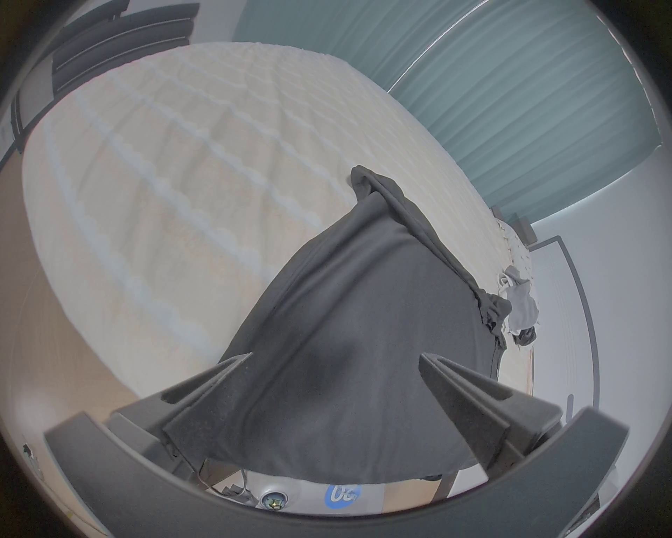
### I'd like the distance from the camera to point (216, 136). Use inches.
~6.4 inches

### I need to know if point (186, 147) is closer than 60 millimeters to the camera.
No

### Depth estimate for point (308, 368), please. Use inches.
~5.6 inches

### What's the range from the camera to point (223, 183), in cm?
~15.5 centimeters

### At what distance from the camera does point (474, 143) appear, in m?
~1.004 meters

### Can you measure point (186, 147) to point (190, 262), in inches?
~5.3 inches

